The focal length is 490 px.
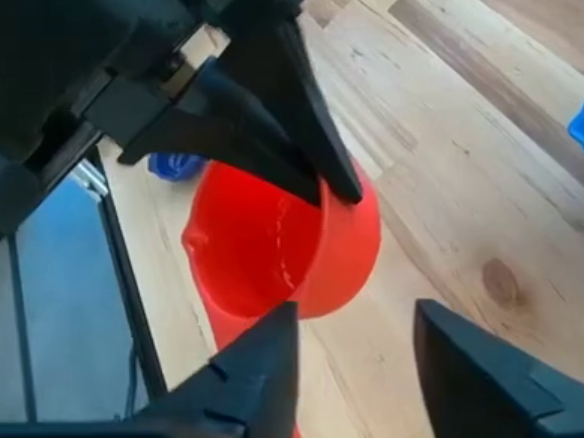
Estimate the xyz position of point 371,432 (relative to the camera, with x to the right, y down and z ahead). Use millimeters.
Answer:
(47, 125, 277)

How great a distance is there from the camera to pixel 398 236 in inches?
12.11

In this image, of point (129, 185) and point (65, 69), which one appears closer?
point (65, 69)

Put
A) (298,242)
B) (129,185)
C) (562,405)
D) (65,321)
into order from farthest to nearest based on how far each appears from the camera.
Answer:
(65,321) → (129,185) → (298,242) → (562,405)

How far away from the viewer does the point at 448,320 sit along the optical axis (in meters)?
0.090

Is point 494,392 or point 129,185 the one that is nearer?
point 494,392

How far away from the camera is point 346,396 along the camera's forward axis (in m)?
0.294

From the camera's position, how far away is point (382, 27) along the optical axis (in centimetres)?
37.5

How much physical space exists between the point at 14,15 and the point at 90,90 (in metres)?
0.063

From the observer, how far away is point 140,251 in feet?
1.535

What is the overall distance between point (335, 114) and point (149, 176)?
219mm

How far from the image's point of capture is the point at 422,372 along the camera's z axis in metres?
0.095

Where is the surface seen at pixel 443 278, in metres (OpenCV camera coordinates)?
(0.089, 0.035, 0.281)

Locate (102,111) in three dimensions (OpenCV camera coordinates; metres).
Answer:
(-0.056, -0.032, 0.147)

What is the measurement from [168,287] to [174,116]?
0.988 ft

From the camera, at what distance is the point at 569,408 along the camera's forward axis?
5.8 centimetres

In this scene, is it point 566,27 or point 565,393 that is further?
point 566,27

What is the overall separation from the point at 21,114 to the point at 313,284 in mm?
106

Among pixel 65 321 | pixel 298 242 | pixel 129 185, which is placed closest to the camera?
pixel 298 242

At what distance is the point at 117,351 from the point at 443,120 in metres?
0.371

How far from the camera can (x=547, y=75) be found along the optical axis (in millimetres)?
283

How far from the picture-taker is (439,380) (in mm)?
87

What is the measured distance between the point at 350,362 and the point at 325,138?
0.594 ft
